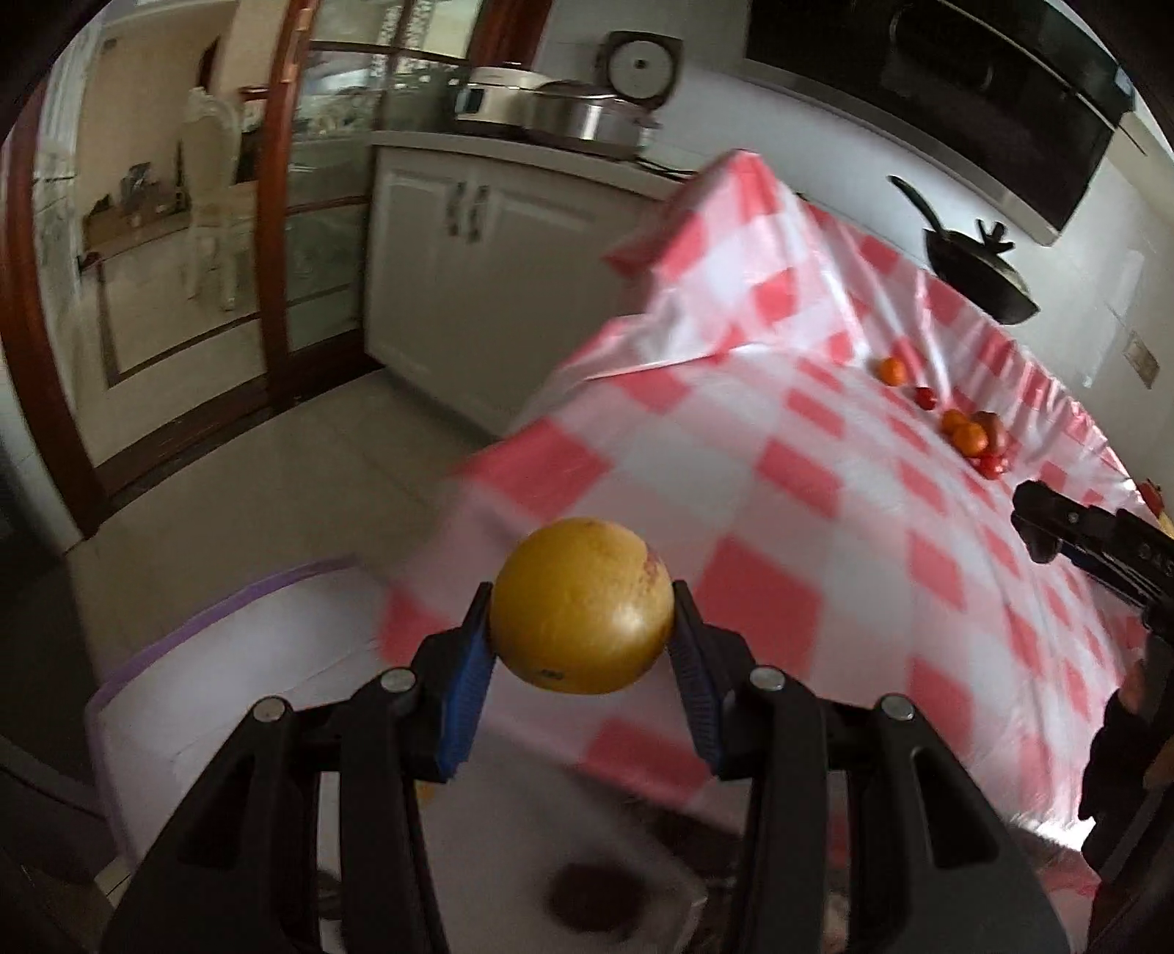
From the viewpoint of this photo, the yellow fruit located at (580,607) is 0.09 meters away.
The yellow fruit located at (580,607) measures 0.04 meters across.
